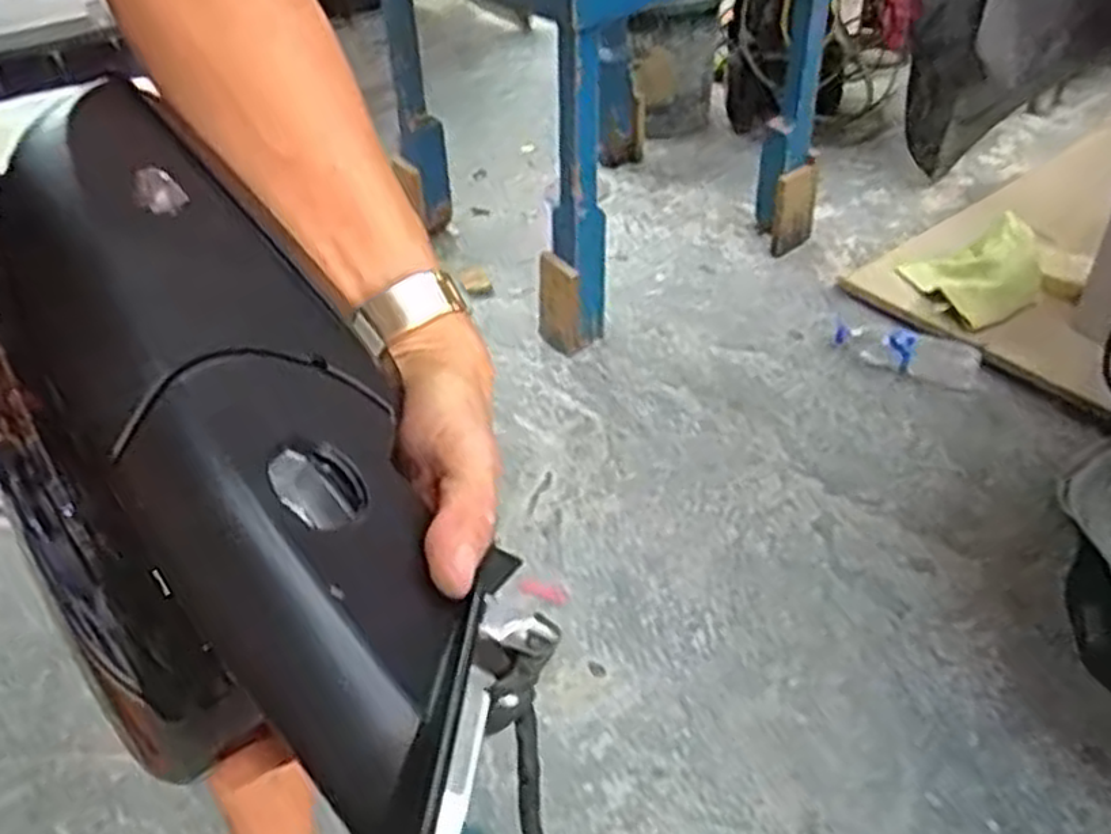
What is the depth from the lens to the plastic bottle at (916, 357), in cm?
142.2
